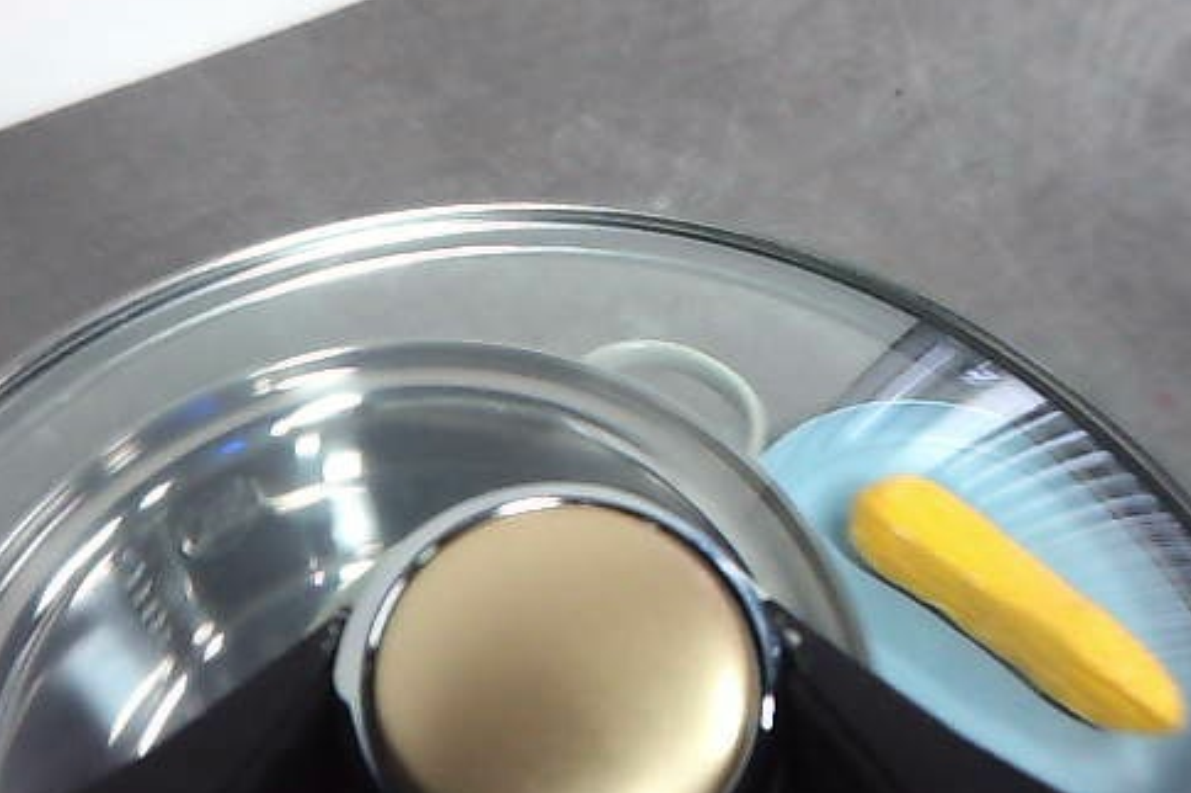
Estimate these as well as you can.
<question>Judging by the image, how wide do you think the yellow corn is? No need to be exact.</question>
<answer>4 cm</answer>
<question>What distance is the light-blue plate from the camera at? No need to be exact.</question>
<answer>40 cm</answer>
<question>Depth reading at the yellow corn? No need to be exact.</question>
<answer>44 cm</answer>
